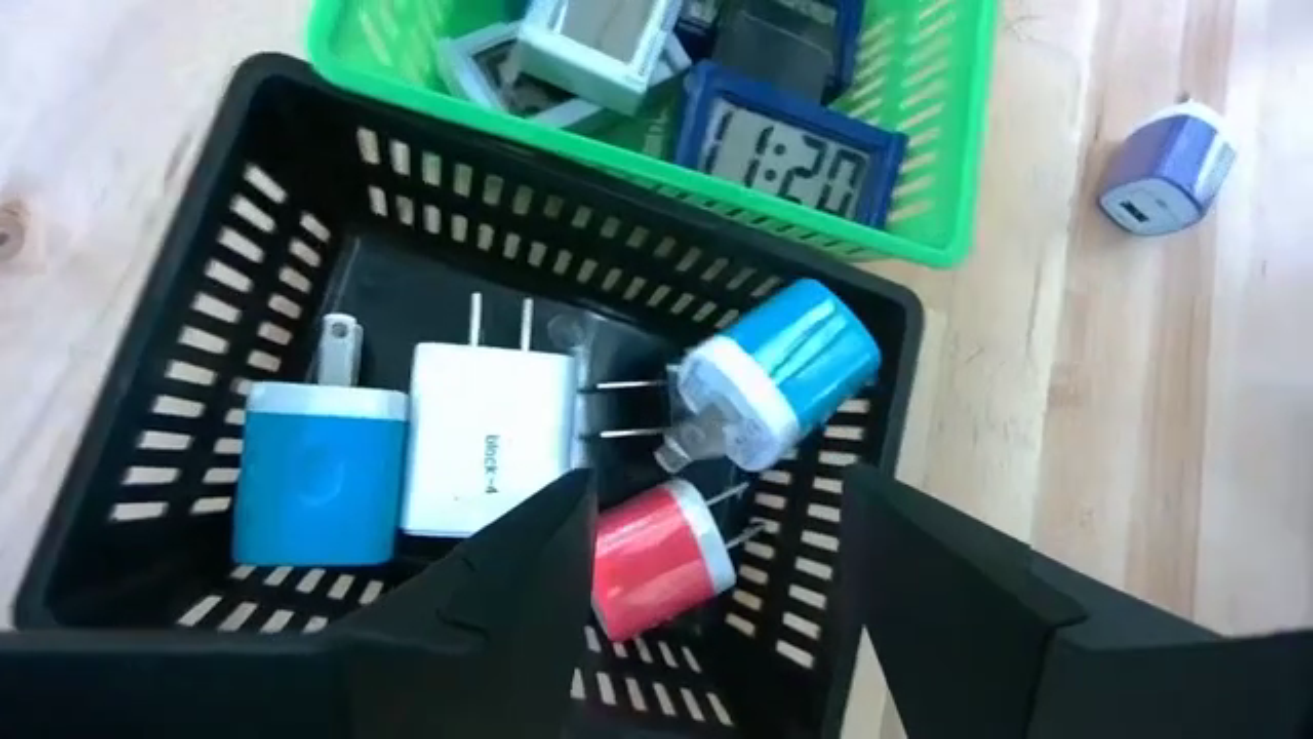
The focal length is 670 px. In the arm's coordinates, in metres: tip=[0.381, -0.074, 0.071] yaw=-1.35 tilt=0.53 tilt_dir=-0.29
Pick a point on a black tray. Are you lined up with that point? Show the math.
Black tray: pixel (185, 391)
Where the gripper would land: (622, 473)
Error right in the image ≈ -0.094 m
Error up in the image ≈ 0.018 m
Image right, in the arm's axes = (cos(yaw), sin(yaw)) = (cos(-1.35), sin(-1.35)) = (0.219, -0.976)
Image up, in the arm's axes = (-sin(yaw), cos(yaw)) = (0.976, 0.219)
Move = error right · image right + error up · image up = -0.094 · (0.219, -0.976) + 0.018 · (0.976, 0.219) = (-0.003, 0.096) m
New position = tip + move = (0.381, -0.074) + (-0.003, 0.096) = (0.378, 0.022) m
Distance to move = √((-0.003)² + 0.096²) = 0.096 m
Lined up (within 0.02 m)? 0.096 ≥ 0.02, so no
